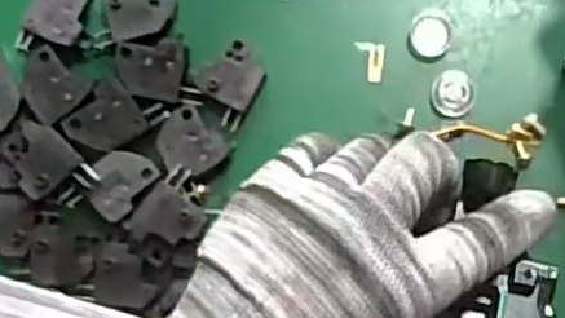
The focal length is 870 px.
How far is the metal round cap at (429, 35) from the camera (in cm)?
36.4
